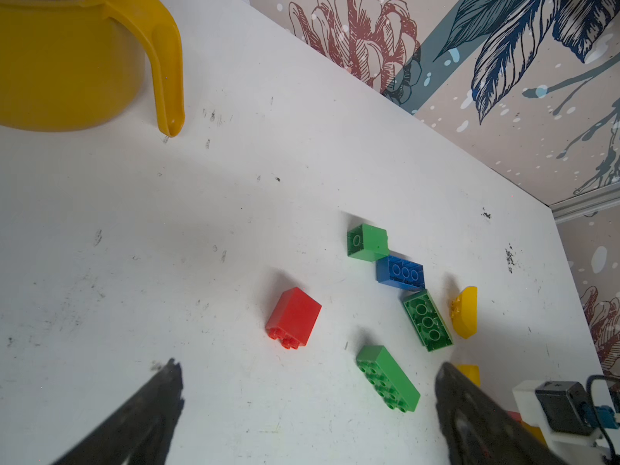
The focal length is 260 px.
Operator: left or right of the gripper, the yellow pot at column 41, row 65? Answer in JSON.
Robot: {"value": "left"}
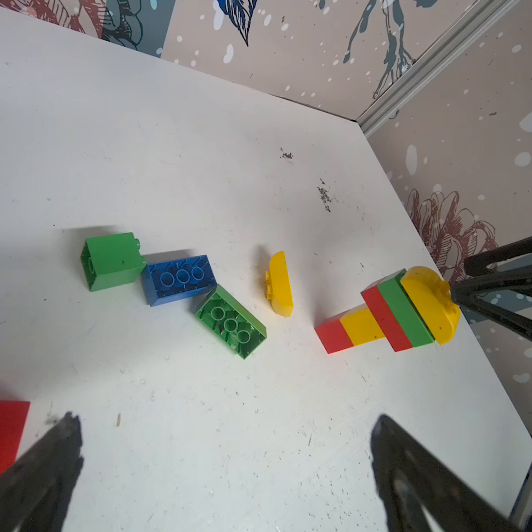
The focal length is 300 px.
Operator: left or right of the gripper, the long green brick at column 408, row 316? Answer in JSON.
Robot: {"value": "right"}
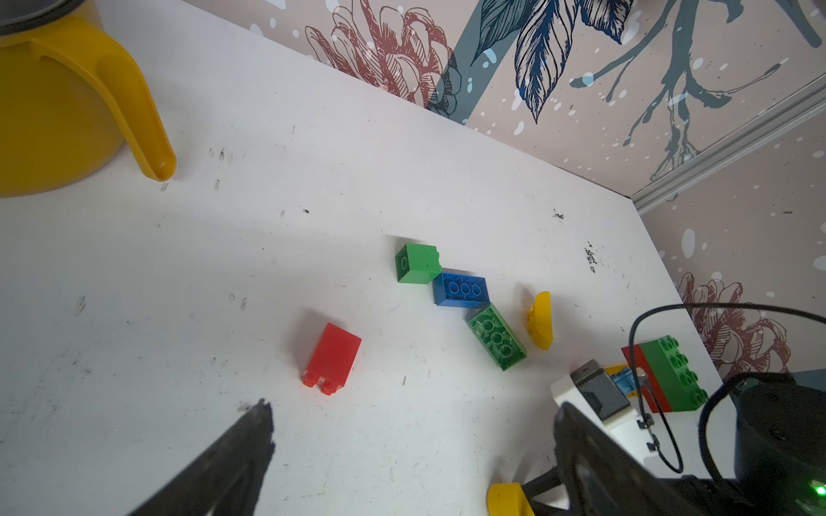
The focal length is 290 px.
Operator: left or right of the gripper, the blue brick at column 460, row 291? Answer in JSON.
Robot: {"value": "right"}
